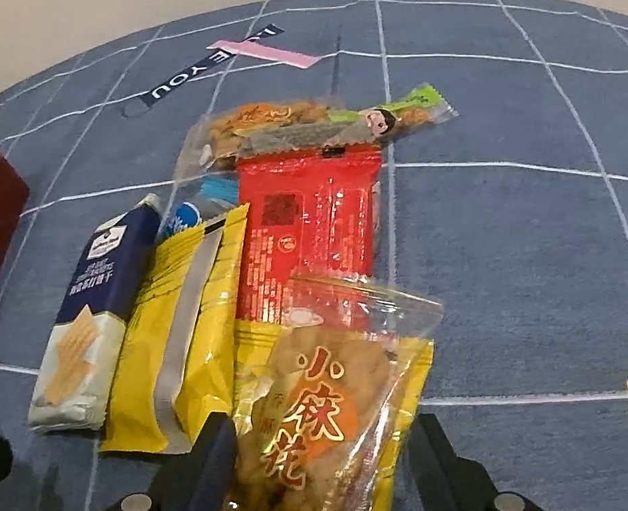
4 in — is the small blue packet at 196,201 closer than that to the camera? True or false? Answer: False.
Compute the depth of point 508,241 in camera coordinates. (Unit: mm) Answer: 180 mm.
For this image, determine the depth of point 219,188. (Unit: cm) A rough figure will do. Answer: 20 cm.
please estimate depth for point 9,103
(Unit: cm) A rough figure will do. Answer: 45 cm.
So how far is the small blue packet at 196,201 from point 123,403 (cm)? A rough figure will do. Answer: 10 cm.
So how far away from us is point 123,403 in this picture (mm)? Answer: 143 mm.
